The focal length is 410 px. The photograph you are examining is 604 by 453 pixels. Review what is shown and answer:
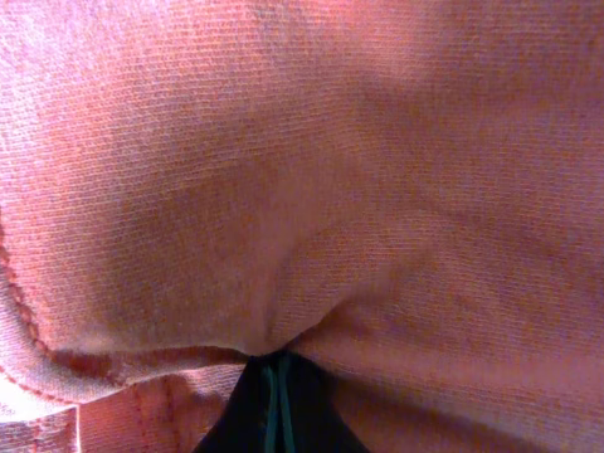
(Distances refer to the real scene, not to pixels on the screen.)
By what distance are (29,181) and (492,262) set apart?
0.287 feet

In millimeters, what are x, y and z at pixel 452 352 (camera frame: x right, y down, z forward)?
(30, 25, 84)

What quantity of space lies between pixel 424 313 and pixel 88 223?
6.6 centimetres

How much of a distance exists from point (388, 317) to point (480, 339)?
0.018m

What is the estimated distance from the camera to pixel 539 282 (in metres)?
0.083

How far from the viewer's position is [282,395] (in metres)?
0.072

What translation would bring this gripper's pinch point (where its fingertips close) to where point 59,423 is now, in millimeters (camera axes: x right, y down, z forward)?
(-53, 14, 2)

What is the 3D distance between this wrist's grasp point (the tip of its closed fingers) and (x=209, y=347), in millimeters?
17

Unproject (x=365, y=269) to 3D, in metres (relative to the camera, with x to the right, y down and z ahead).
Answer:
(0.012, 0.009, 0.083)

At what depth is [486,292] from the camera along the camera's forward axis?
8.3cm

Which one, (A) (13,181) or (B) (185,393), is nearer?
(A) (13,181)

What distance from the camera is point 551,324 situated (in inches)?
3.27

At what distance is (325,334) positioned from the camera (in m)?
0.086

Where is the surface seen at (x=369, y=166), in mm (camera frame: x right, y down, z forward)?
(13, -12, 81)

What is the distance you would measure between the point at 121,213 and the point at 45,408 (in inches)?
1.88

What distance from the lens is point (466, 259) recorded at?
0.083m

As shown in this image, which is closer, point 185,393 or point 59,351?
point 59,351

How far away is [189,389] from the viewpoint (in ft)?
0.328

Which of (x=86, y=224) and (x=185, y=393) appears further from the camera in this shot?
(x=185, y=393)

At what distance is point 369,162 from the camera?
81 mm

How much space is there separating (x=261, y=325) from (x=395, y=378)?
0.029 m

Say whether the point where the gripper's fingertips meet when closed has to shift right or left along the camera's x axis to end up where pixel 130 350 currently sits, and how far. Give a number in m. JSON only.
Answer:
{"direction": "left", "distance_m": 0.029}

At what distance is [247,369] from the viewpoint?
3.03 inches

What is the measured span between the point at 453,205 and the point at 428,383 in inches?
1.40
